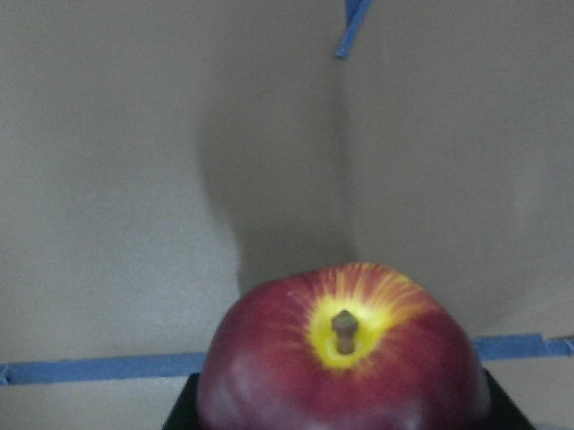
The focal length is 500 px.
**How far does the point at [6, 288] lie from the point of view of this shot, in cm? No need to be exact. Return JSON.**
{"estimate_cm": 17}

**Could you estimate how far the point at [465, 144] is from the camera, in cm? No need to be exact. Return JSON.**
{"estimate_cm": 14}

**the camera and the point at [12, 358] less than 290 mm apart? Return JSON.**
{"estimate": true}

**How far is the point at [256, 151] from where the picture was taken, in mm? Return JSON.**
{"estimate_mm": 146}

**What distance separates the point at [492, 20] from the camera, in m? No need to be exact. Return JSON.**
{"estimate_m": 0.13}

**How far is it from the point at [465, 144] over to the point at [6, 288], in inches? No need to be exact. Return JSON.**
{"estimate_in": 6}

